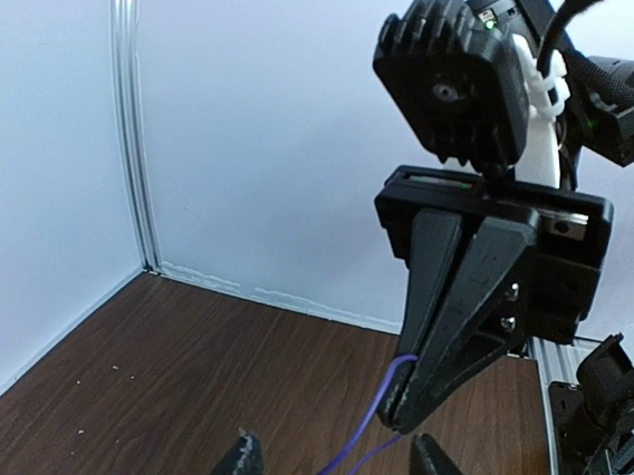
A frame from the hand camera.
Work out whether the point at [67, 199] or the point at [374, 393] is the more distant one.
the point at [67, 199]
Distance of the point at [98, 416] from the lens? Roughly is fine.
~376 mm
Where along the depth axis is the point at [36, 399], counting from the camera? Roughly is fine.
~378 mm
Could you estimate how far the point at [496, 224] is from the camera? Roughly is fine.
~123 mm
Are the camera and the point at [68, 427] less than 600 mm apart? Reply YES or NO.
YES
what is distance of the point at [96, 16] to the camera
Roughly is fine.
~470 mm
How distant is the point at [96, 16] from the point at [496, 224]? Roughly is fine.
~654 mm
